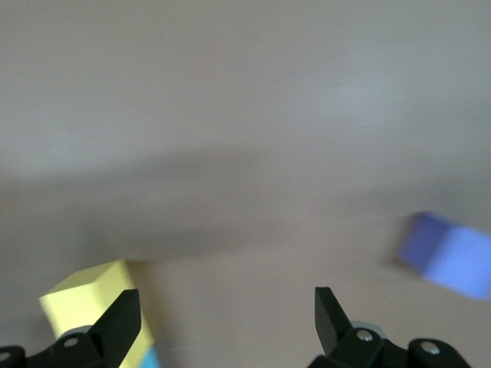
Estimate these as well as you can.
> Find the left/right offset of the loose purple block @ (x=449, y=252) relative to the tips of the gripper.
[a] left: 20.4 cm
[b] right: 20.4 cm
b
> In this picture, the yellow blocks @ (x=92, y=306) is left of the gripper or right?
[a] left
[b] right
a
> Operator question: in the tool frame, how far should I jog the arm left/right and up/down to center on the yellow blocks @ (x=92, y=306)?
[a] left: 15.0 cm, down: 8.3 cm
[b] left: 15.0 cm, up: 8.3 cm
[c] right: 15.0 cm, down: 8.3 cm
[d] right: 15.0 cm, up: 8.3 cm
a
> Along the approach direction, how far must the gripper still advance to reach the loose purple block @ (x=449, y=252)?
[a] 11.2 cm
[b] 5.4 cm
a
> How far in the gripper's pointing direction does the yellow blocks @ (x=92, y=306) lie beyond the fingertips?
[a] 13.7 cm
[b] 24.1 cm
a
